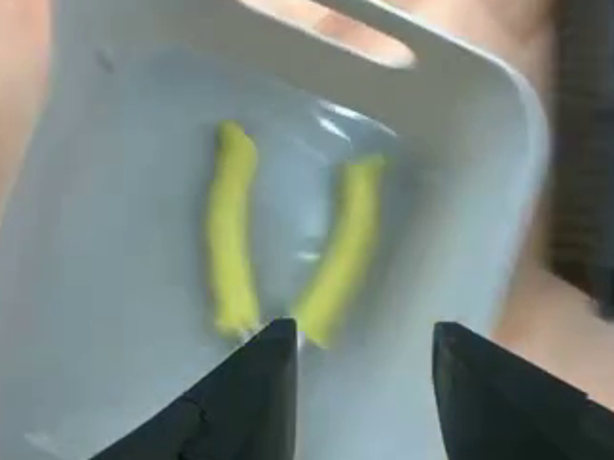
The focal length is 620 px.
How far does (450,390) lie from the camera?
95 millimetres

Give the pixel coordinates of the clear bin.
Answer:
(38,271)

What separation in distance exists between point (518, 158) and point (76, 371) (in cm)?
16.9

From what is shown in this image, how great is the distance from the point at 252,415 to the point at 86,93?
0.588 feet

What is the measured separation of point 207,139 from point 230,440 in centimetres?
17.8

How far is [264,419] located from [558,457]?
0.107ft

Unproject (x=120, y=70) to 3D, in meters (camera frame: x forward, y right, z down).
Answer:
(0.223, -0.068, -0.058)

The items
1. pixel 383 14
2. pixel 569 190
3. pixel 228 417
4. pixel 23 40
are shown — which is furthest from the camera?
pixel 569 190

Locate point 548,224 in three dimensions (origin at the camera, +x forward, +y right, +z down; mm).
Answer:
(261, 103, -2)

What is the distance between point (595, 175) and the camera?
0.22 meters

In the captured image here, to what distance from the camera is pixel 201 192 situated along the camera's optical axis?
9.07 inches

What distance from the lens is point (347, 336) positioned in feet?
0.80

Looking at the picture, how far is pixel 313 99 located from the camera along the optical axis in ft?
0.78

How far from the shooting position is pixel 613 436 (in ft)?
0.21

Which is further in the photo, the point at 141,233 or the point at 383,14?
the point at 141,233

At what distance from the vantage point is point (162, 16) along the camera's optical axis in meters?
0.20

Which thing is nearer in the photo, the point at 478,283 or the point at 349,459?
the point at 478,283

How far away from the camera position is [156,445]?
63 mm
